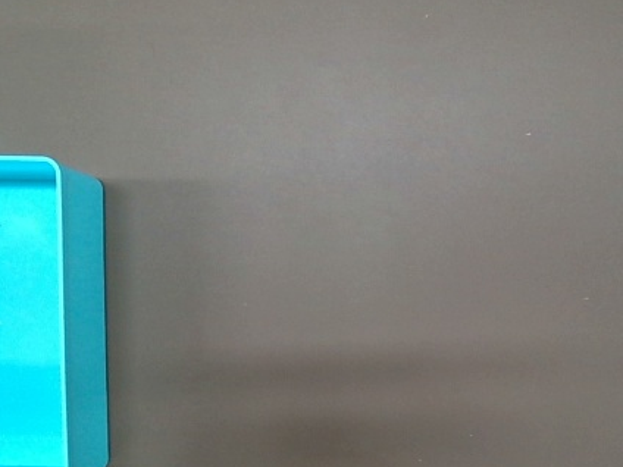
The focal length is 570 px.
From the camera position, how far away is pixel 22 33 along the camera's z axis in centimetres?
59.2

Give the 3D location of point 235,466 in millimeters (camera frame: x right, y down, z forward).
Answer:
(-79, 245, 588)

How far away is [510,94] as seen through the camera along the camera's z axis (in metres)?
0.556

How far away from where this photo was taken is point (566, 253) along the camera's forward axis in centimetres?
55.6

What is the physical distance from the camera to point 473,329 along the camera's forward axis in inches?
22.25

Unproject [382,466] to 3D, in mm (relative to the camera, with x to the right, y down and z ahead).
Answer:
(74, 243, 576)

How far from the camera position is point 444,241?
0.565m

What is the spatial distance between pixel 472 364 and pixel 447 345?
0.107ft

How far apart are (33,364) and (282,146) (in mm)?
344

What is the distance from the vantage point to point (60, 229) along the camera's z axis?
48.6cm

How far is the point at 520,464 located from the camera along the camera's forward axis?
1.853ft

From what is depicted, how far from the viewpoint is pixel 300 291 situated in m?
0.578

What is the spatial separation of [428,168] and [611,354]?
268mm

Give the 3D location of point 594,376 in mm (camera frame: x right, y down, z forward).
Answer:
(290, 146, 557)

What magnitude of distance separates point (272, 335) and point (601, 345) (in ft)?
1.103

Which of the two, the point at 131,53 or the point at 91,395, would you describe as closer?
the point at 91,395

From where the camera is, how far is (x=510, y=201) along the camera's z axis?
559mm

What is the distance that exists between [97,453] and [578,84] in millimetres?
598

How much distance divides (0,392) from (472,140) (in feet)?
1.805
